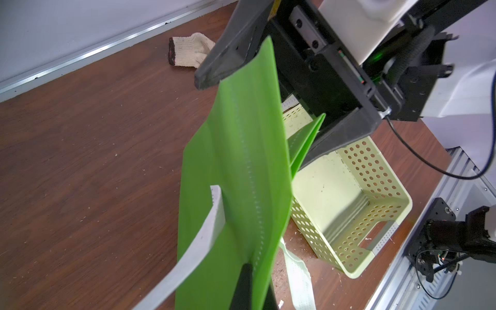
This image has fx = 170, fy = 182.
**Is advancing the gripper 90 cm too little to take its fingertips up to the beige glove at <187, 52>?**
No

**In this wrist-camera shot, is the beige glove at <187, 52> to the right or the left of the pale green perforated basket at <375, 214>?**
left

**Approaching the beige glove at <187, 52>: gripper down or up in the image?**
up

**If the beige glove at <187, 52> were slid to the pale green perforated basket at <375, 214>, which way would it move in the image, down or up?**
down

